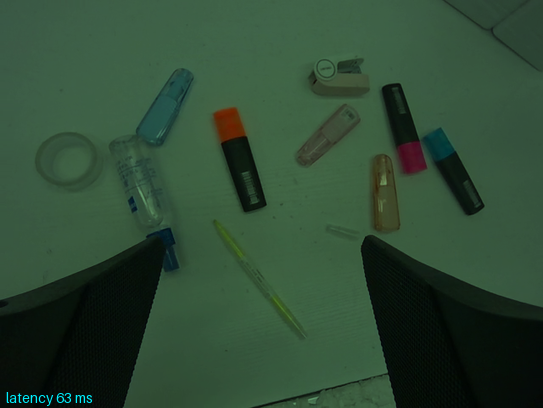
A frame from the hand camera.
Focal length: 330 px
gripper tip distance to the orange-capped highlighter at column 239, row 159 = 8 inches
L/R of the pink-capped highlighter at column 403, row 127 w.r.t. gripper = Right
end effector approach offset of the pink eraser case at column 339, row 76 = 10 inches
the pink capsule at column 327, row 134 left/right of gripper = Right
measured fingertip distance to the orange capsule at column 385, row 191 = 10 inches
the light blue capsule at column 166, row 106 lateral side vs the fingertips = Left
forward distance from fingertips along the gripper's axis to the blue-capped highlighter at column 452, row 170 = 8 inches
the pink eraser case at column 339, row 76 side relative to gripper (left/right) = Right
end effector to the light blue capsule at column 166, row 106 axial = 8 inches
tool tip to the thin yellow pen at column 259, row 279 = 7 inches
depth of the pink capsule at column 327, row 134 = 14 inches
